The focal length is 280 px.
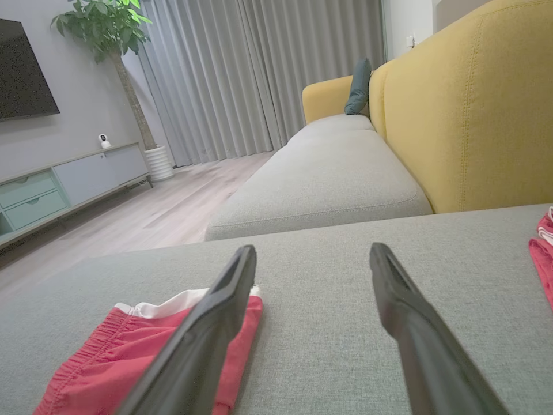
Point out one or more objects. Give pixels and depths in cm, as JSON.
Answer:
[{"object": "yellow backrest", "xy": [504, 104], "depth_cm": 42.6}, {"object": "grey seat", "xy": [332, 173], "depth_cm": 77.9}, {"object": "wood floor", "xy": [170, 213], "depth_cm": 215.8}, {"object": "folded red garment", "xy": [107, 362], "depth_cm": 21.2}, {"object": "grey cushion", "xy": [319, 323], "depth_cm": 24.7}, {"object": "teal pillow", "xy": [359, 86], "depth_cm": 224.5}]

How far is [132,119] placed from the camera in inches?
140.04

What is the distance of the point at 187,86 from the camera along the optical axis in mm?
3932

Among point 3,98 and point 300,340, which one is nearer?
point 300,340

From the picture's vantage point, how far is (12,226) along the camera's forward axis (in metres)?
1.96

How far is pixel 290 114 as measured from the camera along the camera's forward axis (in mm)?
3770

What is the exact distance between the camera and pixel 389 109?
127.6 cm

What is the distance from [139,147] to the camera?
3155 mm

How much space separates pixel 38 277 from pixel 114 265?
1.49 metres

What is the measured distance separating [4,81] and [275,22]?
8.511 feet

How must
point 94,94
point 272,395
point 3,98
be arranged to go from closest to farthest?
1. point 272,395
2. point 3,98
3. point 94,94

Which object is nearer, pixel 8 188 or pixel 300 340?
pixel 300 340

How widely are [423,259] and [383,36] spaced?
359.9 centimetres

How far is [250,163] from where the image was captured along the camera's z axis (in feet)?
11.09

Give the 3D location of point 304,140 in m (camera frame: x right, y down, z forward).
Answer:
(0.155, -0.364, 1.577)

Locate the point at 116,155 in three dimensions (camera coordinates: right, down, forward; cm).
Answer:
(-148.2, -47.4, 285.7)

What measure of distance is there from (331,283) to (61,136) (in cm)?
320.2

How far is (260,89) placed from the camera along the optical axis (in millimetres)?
3720
